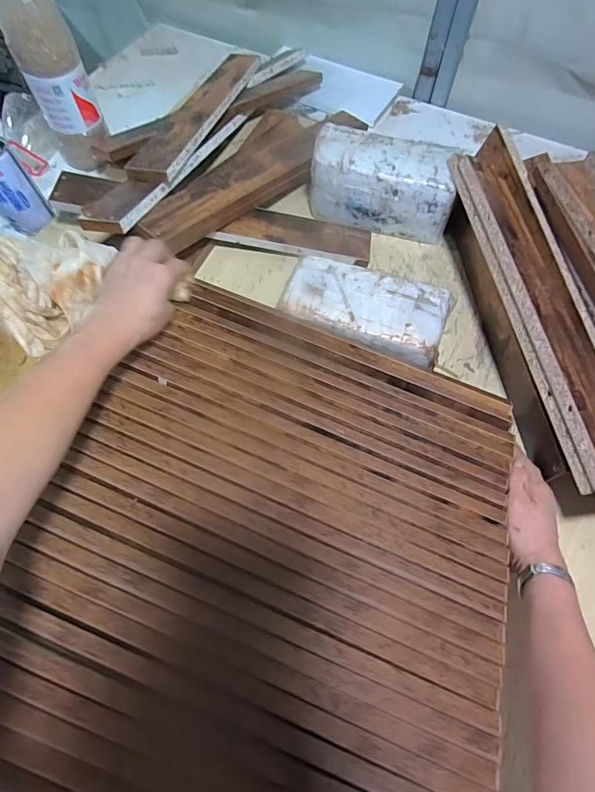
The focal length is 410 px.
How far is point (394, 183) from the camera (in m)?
0.578
